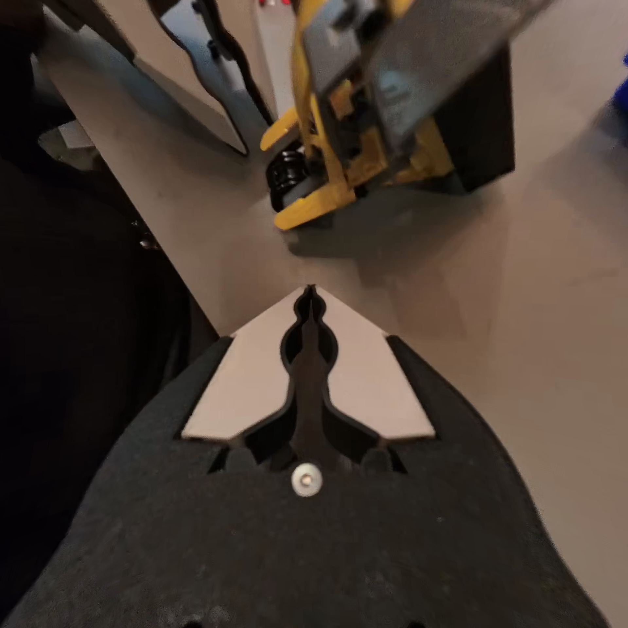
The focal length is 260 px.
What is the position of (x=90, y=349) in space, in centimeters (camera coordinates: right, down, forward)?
(-17.9, 2.9, 21.2)

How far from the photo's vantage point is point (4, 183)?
194mm

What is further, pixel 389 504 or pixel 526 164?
pixel 526 164

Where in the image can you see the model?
[374, 136]

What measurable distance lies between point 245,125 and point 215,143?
1.02 inches

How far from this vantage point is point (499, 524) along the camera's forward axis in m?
0.05

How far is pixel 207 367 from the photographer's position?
83 mm

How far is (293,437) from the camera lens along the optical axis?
14.8 centimetres

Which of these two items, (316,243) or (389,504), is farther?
(316,243)

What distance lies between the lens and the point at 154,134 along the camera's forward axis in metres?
0.20

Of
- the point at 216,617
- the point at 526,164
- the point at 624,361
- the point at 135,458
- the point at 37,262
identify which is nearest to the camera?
the point at 216,617

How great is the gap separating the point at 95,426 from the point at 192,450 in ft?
0.73

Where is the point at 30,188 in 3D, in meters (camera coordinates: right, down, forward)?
(-0.226, -0.100, 0.210)

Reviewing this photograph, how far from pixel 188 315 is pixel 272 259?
0.17 m

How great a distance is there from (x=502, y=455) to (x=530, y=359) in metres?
0.11

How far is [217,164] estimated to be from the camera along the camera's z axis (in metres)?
0.19

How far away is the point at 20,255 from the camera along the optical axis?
7.41 inches

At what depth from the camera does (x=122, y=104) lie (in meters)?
0.21
